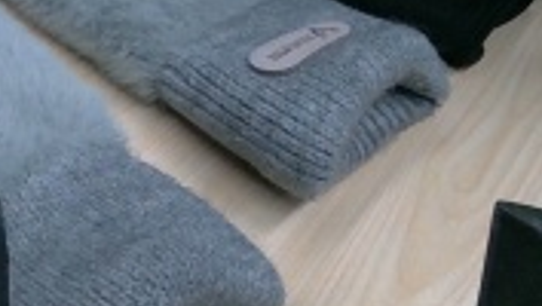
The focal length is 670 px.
(1) What is the depth value of pixel (531, 68)?
1. 99 cm
2. 54 cm
3. 16 cm
4. 30 cm
Solution: 4. 30 cm
(2) Is pixel (525, 218) more distant from the camera than 13 cm?
1. No
2. Yes
Solution: 1. No
(3) Pick the farther one: pixel (295, 120) or pixel (62, 53).
1. pixel (62, 53)
2. pixel (295, 120)
Solution: 1. pixel (62, 53)
(4) Roughly how far is pixel (215, 261) from pixel (62, 53) in the actual scene?
1. 12 cm
2. 6 cm
Solution: 1. 12 cm
(5) Report the depth value at pixel (372, 212).
1. 31 cm
2. 44 cm
3. 22 cm
Solution: 3. 22 cm
(6) distance from camera to pixel (215, 261)?
1. 15 cm
2. 31 cm
Solution: 1. 15 cm
(7) Work out how far pixel (319, 175) is from the camera's viewpoint.
1. 37 cm
2. 70 cm
3. 132 cm
4. 19 cm
Solution: 4. 19 cm
